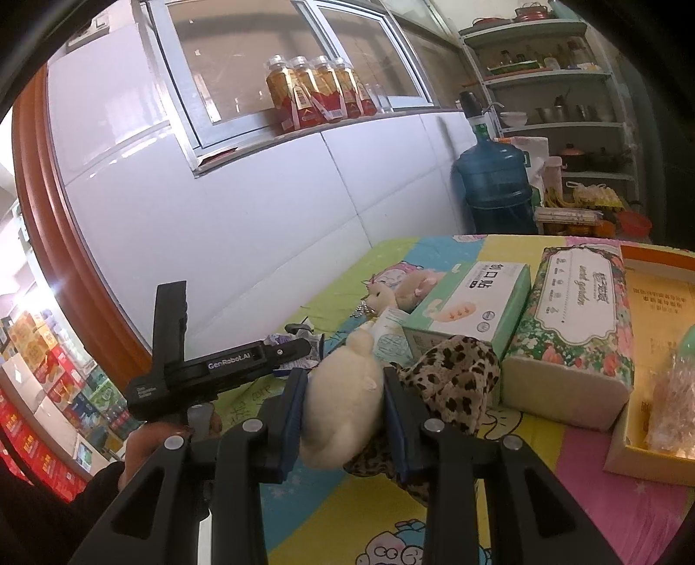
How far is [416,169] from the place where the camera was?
0.660 meters

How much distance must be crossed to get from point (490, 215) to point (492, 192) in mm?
89

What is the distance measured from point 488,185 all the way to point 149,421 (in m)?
1.021

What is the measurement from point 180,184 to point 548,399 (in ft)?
1.498

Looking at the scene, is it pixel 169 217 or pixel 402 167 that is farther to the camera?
pixel 402 167

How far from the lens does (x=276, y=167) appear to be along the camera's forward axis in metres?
0.396

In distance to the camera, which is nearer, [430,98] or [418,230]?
[418,230]

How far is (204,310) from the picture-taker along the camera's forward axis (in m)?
0.347

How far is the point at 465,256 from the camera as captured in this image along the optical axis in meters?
0.343

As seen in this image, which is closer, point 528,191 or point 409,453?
point 409,453

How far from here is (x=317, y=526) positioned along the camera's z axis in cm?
13.0

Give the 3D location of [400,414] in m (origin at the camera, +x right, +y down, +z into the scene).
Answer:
(0.019, 0.037, 0.082)

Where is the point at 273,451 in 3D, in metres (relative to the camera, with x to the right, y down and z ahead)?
(-0.021, 0.044, 0.068)

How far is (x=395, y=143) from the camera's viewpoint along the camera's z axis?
59.4 centimetres

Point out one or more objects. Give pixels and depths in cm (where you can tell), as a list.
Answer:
- floral tissue box (569,322): 11.3 cm
- green-and-white box (469,304): 15.7 cm
- cream plush toy (343,404): 9.2 cm
- orange box (660,348)
- leopard-print cloth (452,387): 10.6 cm

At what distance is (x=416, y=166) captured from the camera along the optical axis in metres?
0.661

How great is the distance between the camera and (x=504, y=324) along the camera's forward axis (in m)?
0.133

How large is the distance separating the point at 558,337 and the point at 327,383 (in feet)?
0.413
